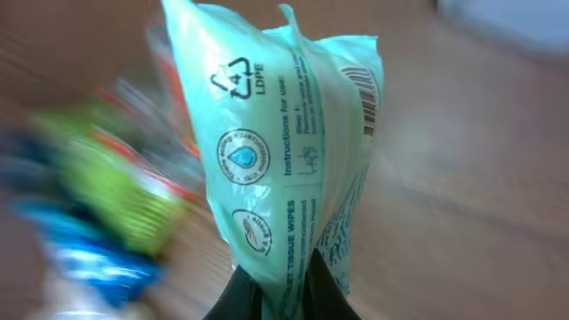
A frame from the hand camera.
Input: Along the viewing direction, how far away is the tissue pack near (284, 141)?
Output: ~7.7 cm
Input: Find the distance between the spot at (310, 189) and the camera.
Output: ~8.1 cm
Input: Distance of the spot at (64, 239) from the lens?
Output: ~24.8 cm
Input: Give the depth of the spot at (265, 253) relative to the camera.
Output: ~7.8 cm
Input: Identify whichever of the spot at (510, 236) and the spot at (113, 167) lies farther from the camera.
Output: the spot at (113, 167)
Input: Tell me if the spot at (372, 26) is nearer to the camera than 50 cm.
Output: yes
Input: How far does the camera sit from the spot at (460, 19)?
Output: ~20.7 cm
